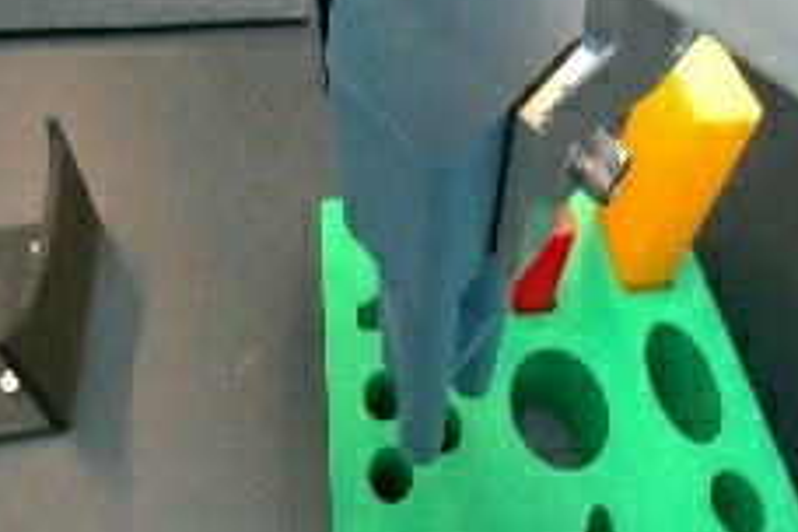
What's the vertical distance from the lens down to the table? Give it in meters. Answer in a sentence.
It's 0.307 metres up.
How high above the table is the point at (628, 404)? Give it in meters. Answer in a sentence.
It's 0.049 metres up.
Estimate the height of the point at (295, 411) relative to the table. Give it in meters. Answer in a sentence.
Its height is 0.000 metres.
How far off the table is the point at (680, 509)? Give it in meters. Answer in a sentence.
Its height is 0.049 metres.
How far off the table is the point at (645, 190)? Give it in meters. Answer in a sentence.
Its height is 0.098 metres.
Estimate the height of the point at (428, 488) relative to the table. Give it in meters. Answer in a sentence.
It's 0.049 metres up.
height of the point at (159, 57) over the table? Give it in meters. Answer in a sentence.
Its height is 0.000 metres.
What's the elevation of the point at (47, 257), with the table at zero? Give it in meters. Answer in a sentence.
It's 0.056 metres up.
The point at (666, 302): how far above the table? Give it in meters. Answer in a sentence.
Its height is 0.048 metres.
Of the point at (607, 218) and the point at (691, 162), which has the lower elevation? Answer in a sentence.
It's the point at (607, 218).
